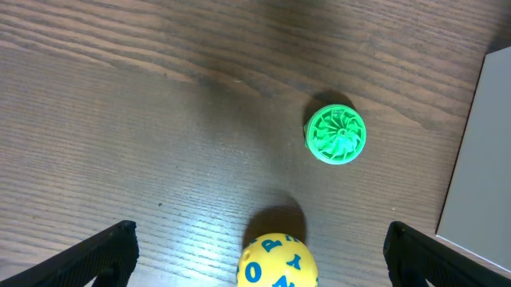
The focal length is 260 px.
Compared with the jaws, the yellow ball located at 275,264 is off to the right.
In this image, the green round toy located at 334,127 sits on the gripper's right.
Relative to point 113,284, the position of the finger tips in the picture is higher.
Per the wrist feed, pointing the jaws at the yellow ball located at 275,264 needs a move down.
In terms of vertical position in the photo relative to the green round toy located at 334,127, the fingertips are further down.
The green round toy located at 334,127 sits 22.1cm from the camera.
